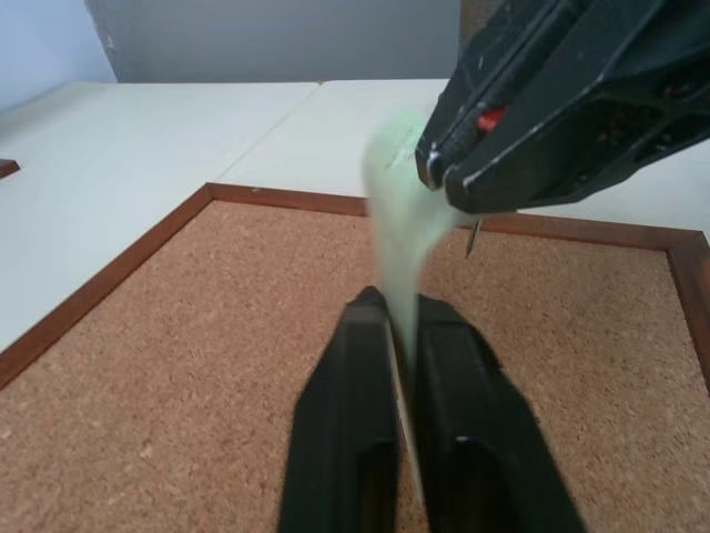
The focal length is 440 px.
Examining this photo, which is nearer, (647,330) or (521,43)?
(521,43)

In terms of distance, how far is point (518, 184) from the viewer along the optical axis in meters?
0.07

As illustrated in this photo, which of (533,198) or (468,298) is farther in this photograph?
(468,298)

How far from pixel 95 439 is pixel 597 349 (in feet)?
0.62

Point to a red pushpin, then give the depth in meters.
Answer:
(487, 121), 0.069 meters

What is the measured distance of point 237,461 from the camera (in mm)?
144

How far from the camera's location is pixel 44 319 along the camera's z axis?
20.6cm

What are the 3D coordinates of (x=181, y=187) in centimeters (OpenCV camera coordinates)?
(-13.3, -6.4, 33.5)

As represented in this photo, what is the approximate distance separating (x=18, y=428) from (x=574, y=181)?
7.88 inches

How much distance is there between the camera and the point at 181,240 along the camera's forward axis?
254 mm

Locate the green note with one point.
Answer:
[397, 205]

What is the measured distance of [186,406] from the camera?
16.3 cm

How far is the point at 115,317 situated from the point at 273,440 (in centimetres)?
10.9

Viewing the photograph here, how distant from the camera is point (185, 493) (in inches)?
5.40

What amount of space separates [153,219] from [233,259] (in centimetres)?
10.2

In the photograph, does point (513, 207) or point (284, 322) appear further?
point (284, 322)

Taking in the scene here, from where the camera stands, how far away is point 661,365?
0.16 m

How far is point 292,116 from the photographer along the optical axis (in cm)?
44.2

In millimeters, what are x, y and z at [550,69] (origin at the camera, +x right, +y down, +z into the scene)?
(27, -28, 60)
